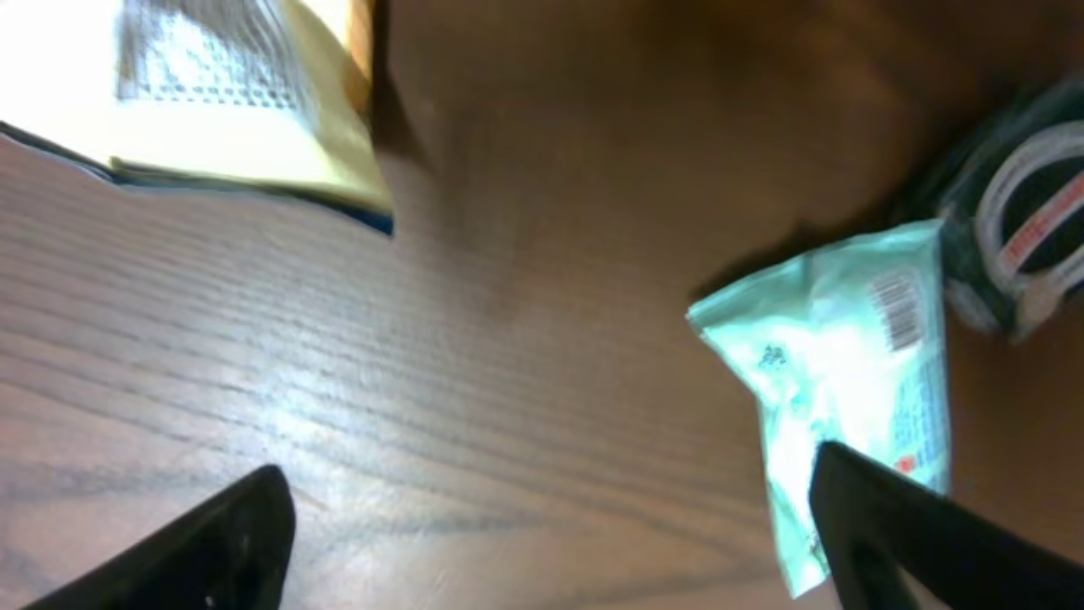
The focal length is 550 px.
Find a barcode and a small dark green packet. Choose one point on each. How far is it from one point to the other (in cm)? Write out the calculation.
Barcode: pixel (893, 288), depth: about 17.3 cm
Small dark green packet: pixel (1003, 187), depth: about 17.2 cm
Difference in the image plane: about 4.7 cm
Depth difference = 17.3 - 17.2 = 0.1 cm
Distance = sqrt(difference in the image plane^2 + depth difference^2) = sqrt(4.7^2 + 0.1^2) = 4.7 cm
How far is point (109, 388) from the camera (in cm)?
16.6
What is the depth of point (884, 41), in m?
0.177
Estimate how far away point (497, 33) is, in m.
0.159
